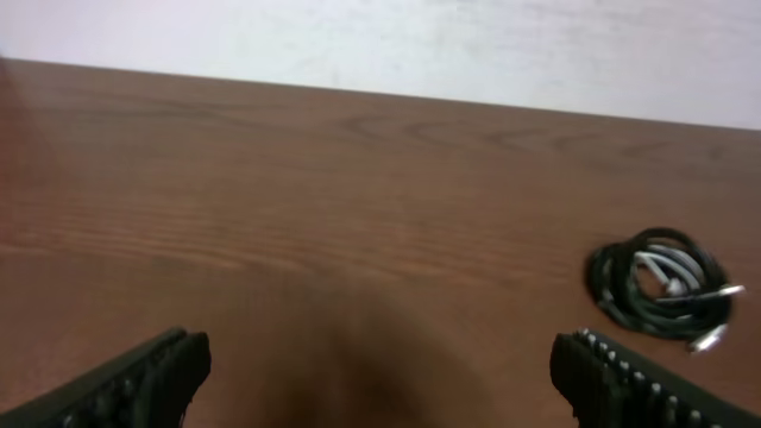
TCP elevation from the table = 183 millimetres.
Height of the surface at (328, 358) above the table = 0 millimetres.
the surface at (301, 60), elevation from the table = 38 millimetres.
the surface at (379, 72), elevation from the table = 31 millimetres.
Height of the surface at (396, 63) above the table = 47 millimetres.
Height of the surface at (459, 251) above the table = 0 millimetres.
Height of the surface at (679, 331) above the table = 17 millimetres.
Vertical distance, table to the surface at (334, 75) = 21 millimetres.
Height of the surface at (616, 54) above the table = 91 millimetres.
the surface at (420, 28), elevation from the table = 99 millimetres.
